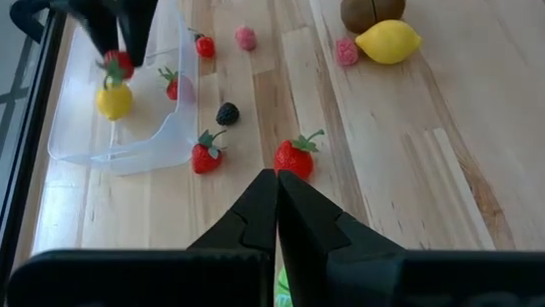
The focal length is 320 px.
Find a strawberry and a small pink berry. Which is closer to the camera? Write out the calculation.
Strawberry: at (292, 158), depth ~ 29.4 cm
Small pink berry: at (345, 47), depth ~ 34.1 cm
Depths: 29.4 < 34.1
Answer: strawberry
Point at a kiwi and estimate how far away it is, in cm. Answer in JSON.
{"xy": [372, 5], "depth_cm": 32.8}
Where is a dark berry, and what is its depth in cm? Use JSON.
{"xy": [228, 115], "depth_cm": 35.0}
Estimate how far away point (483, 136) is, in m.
0.279
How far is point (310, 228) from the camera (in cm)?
6.7
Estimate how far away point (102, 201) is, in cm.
36.8
